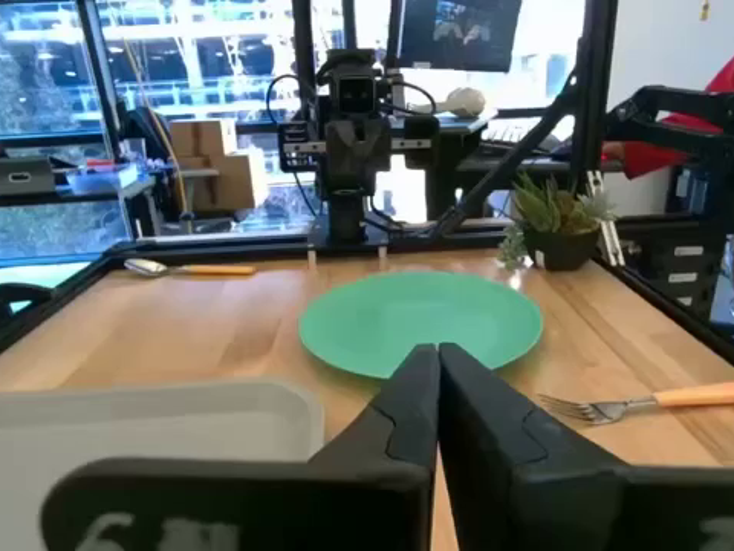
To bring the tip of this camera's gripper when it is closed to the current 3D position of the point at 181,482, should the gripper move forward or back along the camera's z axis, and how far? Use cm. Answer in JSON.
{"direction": "back", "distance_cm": 7.3}

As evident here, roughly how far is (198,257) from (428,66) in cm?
71.9

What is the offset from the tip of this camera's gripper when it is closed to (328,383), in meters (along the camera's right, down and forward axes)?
(-0.047, 0.074, 0.323)

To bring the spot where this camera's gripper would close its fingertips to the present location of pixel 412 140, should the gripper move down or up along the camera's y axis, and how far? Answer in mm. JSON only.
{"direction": "up", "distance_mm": 190}

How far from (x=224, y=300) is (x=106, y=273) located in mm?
237

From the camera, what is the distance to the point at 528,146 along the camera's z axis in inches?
29.23

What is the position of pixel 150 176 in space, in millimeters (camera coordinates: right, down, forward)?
(-882, -403, 2052)

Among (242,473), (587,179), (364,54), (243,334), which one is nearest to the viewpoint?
(242,473)

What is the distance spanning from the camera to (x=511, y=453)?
0.196 ft

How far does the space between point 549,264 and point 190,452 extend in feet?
1.702

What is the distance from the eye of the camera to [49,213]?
2.894 m

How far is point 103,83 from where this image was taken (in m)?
2.730

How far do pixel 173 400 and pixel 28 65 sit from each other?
10.214ft

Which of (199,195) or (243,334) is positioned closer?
(243,334)

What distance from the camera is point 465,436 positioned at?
77 millimetres

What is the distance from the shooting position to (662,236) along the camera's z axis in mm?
846

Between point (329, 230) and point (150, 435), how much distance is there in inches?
18.69

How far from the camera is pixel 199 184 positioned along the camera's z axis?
8.640ft

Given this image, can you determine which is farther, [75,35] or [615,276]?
[75,35]

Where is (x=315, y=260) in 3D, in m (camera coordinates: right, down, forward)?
(-0.075, -0.021, 0.739)

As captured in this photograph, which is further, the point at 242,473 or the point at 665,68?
the point at 665,68

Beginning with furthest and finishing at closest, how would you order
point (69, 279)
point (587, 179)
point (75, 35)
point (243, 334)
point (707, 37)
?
point (75, 35)
point (707, 37)
point (587, 179)
point (69, 279)
point (243, 334)

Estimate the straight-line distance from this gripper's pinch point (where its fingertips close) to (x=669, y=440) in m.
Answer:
0.316

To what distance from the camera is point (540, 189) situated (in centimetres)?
75.0

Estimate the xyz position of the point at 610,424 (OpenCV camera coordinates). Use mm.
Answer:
(180, 110, 355)

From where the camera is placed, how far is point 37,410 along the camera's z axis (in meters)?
0.418

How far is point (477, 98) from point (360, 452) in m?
1.348
